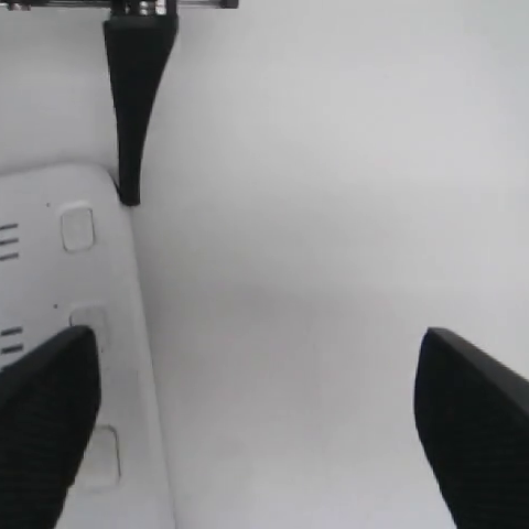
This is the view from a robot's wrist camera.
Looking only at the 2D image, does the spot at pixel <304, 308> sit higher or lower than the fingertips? higher
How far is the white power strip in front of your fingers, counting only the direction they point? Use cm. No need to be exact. 9 cm
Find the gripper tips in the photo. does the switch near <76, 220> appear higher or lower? higher
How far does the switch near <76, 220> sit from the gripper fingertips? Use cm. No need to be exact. 12 cm
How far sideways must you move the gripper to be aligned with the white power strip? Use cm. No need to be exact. 8 cm left
